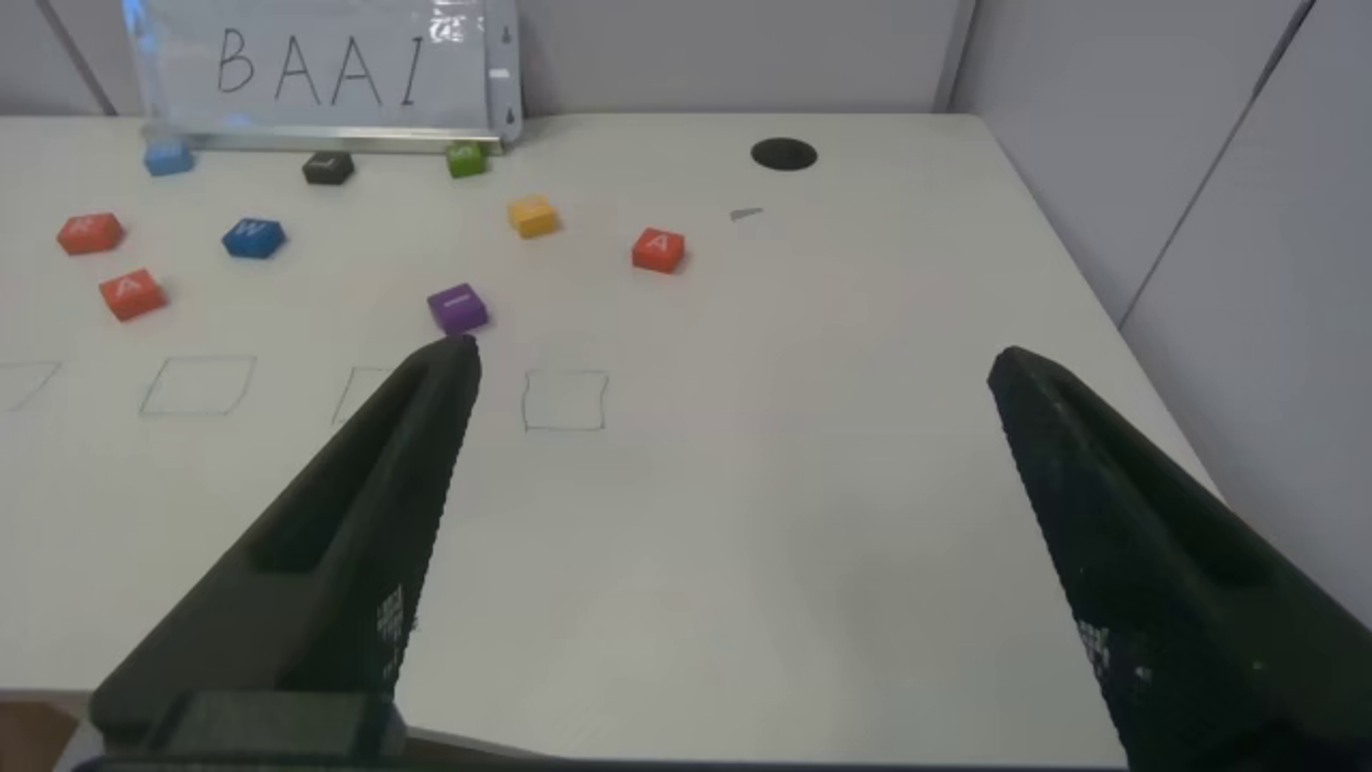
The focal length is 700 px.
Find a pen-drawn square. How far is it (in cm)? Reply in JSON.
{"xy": [202, 382], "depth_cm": 42.9}
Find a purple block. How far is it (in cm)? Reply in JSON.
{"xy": [459, 309], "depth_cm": 45.4}
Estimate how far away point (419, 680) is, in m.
0.304
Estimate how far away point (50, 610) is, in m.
0.326
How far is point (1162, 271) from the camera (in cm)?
44.6
